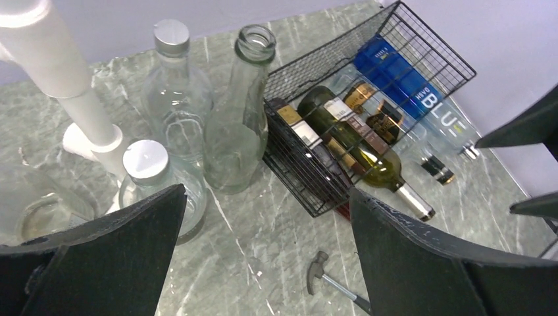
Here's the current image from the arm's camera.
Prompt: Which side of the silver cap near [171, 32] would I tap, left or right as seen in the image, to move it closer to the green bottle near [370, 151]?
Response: left

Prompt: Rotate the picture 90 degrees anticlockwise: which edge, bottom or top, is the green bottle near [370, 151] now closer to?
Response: top

